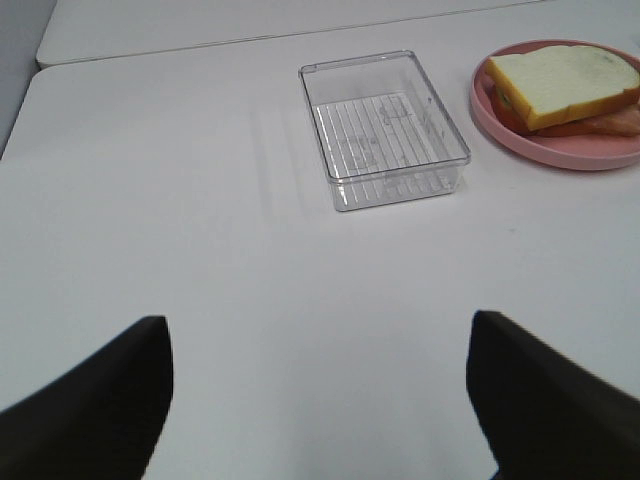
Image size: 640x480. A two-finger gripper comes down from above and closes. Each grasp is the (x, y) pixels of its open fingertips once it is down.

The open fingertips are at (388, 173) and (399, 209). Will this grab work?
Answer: Yes

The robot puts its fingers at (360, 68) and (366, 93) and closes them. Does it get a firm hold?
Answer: Yes

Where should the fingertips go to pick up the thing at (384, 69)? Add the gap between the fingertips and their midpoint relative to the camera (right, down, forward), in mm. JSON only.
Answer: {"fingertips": [[306, 149], [330, 145]], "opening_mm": 26, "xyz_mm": [1, -75, 525]}

